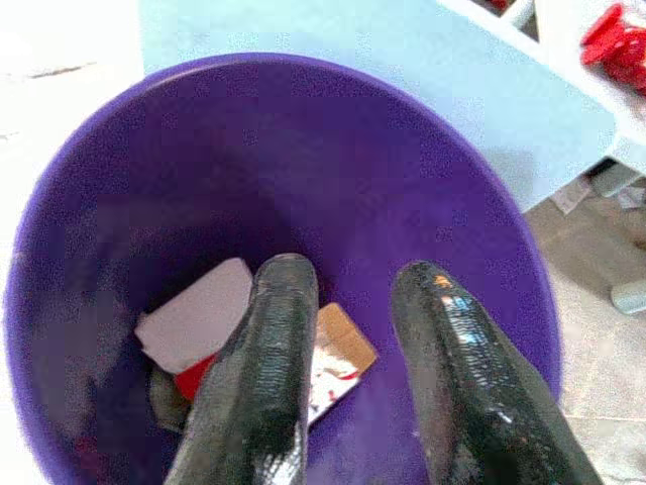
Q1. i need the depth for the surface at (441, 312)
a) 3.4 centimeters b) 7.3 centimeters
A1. b

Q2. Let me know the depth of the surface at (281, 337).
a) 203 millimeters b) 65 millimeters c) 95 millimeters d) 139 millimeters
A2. b

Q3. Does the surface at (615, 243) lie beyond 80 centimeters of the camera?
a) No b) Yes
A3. b

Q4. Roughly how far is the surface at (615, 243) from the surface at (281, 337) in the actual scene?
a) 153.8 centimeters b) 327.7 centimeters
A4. a

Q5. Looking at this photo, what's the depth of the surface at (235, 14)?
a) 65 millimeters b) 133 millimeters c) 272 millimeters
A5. c

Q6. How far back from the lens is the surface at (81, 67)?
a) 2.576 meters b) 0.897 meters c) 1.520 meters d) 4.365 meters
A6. b

